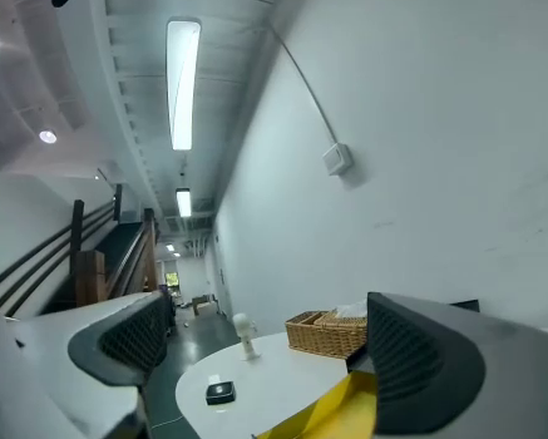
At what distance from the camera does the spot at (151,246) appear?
about 289.2 centimeters
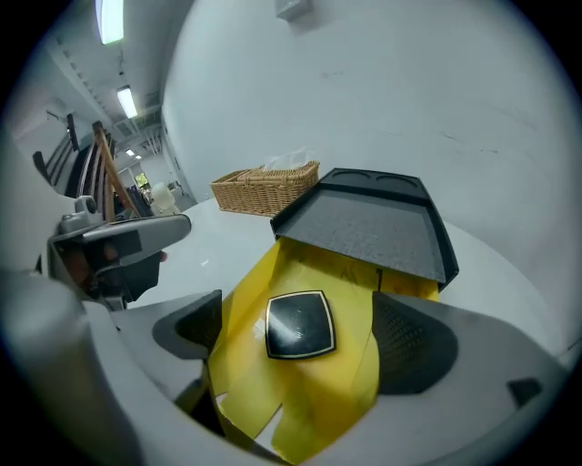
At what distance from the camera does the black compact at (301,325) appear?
about 12.4 centimeters
